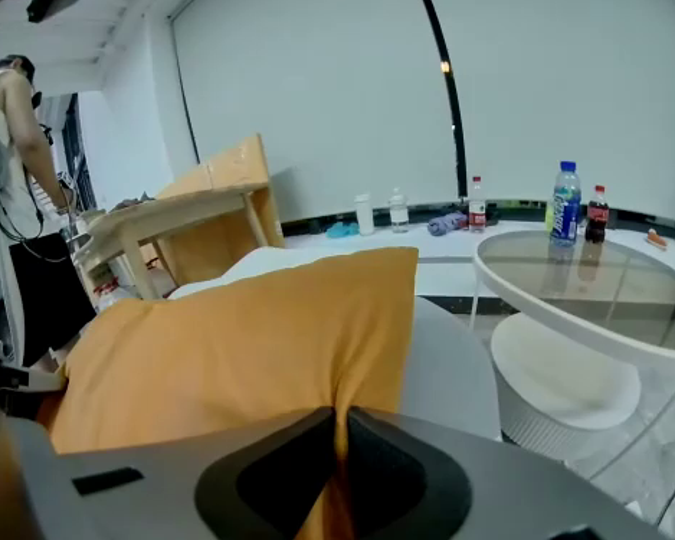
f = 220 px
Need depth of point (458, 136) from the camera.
89.2cm
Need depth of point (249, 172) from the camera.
110.0cm
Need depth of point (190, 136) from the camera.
146.1cm
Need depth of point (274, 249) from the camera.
56.3cm
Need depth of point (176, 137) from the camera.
136.5cm
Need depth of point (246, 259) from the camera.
56.4cm
